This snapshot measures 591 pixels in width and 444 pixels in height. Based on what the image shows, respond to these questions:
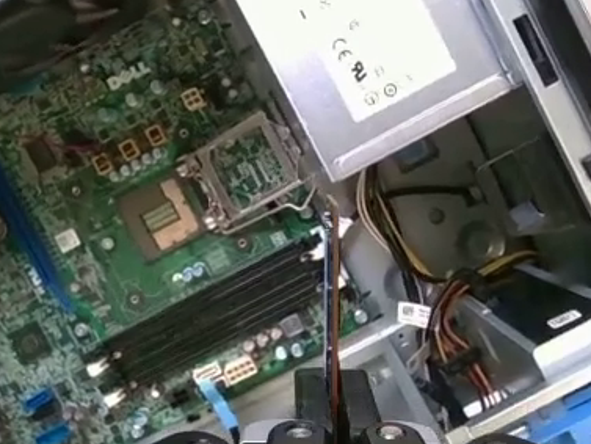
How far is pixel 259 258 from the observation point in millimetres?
376

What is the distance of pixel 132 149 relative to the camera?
370 millimetres

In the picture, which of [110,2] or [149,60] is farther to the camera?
[149,60]

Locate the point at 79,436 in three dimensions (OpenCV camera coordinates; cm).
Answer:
(-13.7, 13.6, 38.8)

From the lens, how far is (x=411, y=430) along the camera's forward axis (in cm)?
12.1

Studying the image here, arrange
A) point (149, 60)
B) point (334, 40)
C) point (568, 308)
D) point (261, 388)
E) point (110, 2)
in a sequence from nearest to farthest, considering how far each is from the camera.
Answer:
1. point (334, 40)
2. point (568, 308)
3. point (110, 2)
4. point (149, 60)
5. point (261, 388)

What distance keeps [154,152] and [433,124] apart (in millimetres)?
189

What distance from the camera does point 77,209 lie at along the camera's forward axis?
1.236ft

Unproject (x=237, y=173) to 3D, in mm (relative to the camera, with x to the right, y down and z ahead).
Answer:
(-35, -29, 375)

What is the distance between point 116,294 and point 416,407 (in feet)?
0.655

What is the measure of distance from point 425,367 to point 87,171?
23.5 centimetres

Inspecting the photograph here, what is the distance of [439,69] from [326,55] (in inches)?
1.67

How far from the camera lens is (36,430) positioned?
1.271ft

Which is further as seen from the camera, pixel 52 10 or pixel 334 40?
pixel 52 10

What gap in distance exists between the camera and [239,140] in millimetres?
373

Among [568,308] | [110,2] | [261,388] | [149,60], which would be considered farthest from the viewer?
[261,388]

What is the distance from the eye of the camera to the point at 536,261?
0.365 meters

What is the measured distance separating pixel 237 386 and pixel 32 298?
138 millimetres

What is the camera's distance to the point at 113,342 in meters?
0.378

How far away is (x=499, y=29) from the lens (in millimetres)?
223

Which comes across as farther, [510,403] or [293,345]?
[293,345]

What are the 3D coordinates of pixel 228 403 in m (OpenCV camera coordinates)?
(-0.043, 0.115, 0.392)

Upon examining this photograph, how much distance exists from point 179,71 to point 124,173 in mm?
69
